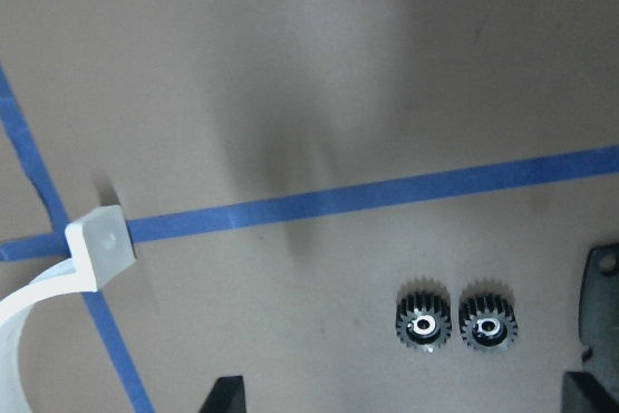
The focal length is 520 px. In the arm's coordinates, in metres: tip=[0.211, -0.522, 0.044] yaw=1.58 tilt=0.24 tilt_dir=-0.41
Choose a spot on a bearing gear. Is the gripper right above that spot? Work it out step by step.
Bearing gear: at (486, 317)
Where the gripper would land: (403, 313)
Gap right in the image ≈ 0.031 m
Gap up in the image ≈ 0.000 m
Image right, in the arm's axes = (cos(yaw), sin(yaw)) = (cos(1.58), sin(1.58)) = (-0.009, 1.000)
Image up, in the arm's axes = (-sin(yaw), cos(yaw)) = (-1.000, -0.009)
Move = gap right × image right + gap up × image up = 0.031 × (-0.009, 1.000) + 0.000 × (-1.000, -0.009) = (0.000, 0.031) m
Target = tip + move = (0.211, -0.522) + (0.000, 0.031) = (0.211, -0.491) m
Length of the move = √(0.000² + 0.031²) = 0.031 m
Lined up (within 0.02 m)? 0.031 ≥ 0.02, so no
